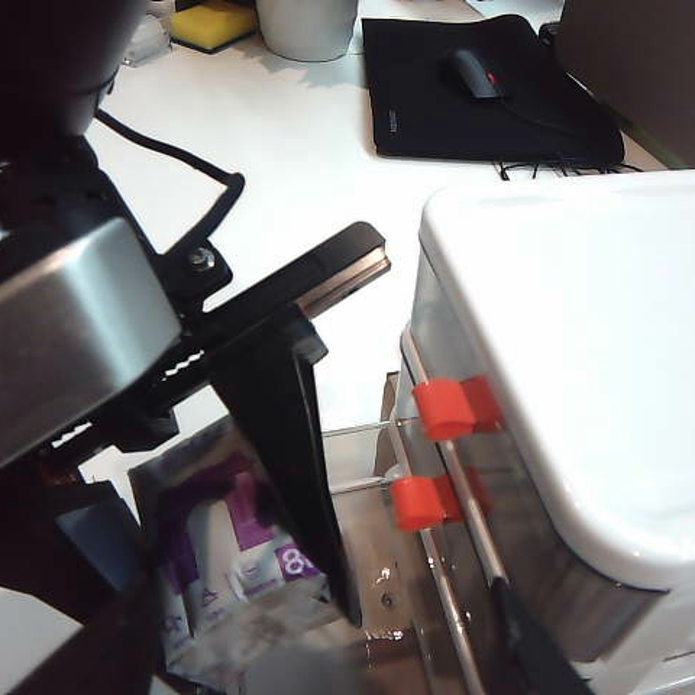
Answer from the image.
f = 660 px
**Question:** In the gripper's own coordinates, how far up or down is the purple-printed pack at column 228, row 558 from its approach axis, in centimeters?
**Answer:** The gripper should go 5.9 cm down.

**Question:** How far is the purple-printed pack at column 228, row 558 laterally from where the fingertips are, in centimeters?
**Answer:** 3.5 cm to the left, more or less.

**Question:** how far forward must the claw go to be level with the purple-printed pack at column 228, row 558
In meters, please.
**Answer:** Still 0.058 m.

